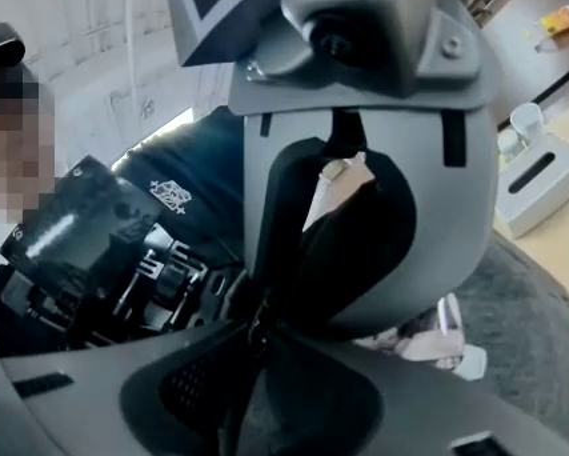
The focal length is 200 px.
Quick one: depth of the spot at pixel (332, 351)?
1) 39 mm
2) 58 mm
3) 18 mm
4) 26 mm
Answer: 2)
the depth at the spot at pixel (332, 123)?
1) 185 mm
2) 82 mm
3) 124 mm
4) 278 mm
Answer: 2)
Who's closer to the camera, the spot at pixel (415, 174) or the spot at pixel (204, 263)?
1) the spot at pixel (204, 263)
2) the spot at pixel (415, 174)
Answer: 2)
